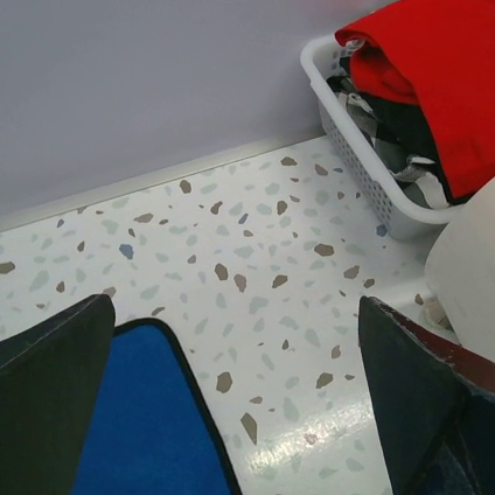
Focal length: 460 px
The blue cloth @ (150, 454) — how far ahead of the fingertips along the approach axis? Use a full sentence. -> The approach depth from the fingertips to the blue cloth @ (150, 454) is about 3.1 cm.
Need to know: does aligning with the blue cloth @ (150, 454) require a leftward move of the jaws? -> yes
